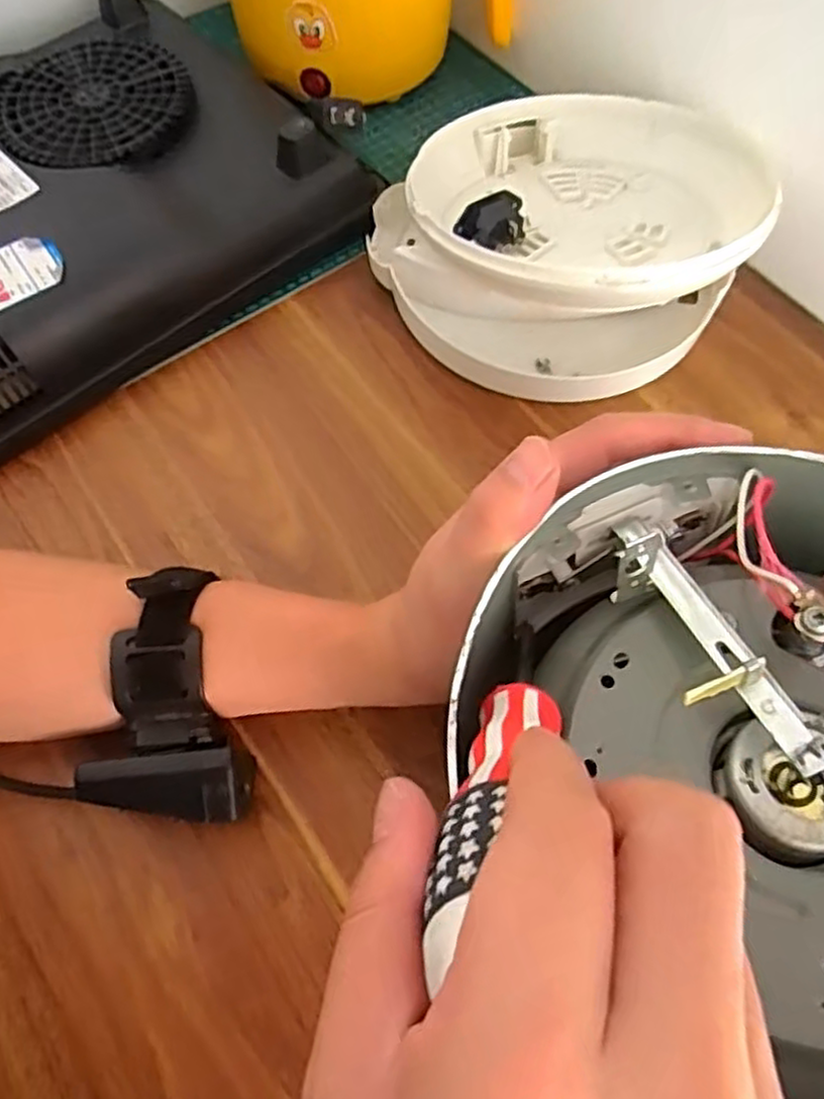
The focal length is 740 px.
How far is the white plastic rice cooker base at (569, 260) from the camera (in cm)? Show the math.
Opposite edges: (367, 240), (769, 237)
Actual size ≈ 24.2 cm
Apparent size = √((769 − 367)² + (240 − 237)²) = 402 px
Distance from the camera = focal length × actual size / apparent size = 740 × 24.2 / 402 = 44.5 cm
